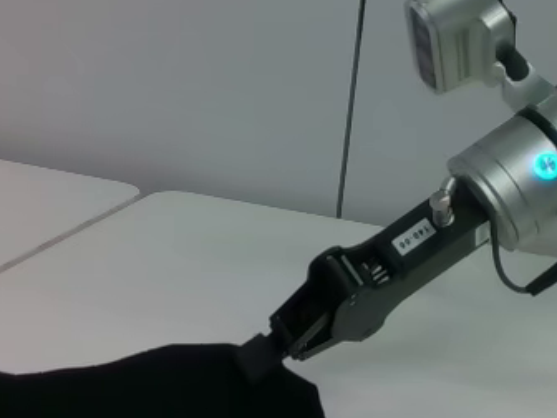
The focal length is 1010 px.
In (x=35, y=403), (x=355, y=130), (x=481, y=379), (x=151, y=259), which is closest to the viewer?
(x=35, y=403)

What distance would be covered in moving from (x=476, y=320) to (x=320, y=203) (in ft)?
0.807

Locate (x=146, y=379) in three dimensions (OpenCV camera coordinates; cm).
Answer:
(-6.1, 7.9, 48.1)

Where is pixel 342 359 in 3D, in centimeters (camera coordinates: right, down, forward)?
(3.7, 8.7, 58.7)

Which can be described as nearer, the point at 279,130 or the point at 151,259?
the point at 151,259

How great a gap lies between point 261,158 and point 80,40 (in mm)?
189

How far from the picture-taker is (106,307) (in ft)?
2.064

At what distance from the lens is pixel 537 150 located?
1.551 feet

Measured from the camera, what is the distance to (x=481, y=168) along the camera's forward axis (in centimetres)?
47.4

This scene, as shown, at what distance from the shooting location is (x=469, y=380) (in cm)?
57.4

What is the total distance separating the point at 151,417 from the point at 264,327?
6.70 inches

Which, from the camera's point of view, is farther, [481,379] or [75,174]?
[75,174]

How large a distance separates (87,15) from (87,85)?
6.1 cm

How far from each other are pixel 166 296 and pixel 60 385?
18.3 cm

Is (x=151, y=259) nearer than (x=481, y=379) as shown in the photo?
No

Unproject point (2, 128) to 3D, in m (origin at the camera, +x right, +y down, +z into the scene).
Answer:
(-0.248, -0.073, 0.933)

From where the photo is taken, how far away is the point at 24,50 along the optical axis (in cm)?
90.8

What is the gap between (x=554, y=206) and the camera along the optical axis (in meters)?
0.475

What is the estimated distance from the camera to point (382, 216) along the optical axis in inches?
33.91

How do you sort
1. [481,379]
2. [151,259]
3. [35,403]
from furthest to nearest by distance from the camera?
[151,259], [481,379], [35,403]

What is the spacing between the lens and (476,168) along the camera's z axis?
1.558 ft

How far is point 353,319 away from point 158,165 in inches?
17.88

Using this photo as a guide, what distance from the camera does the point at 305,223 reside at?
82.5 centimetres
